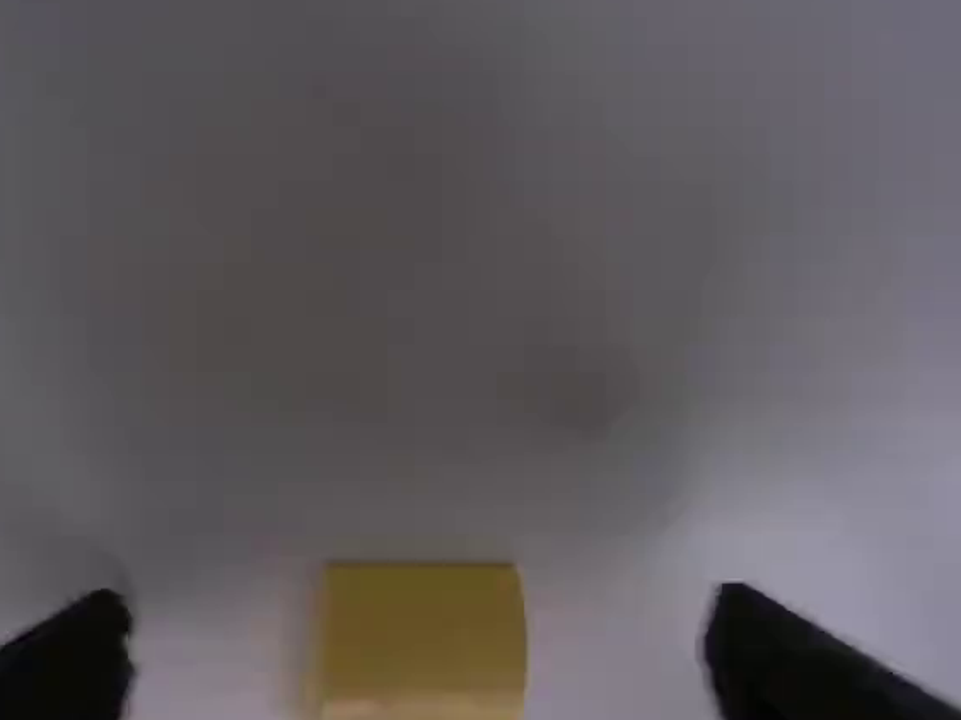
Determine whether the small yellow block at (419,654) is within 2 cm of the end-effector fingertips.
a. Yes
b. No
a.

